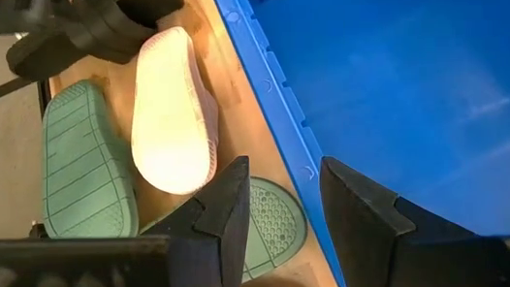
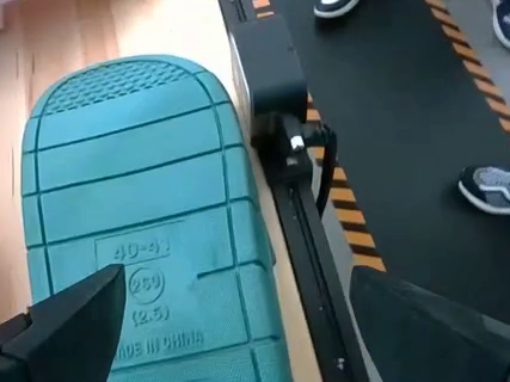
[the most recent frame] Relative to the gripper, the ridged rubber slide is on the left.
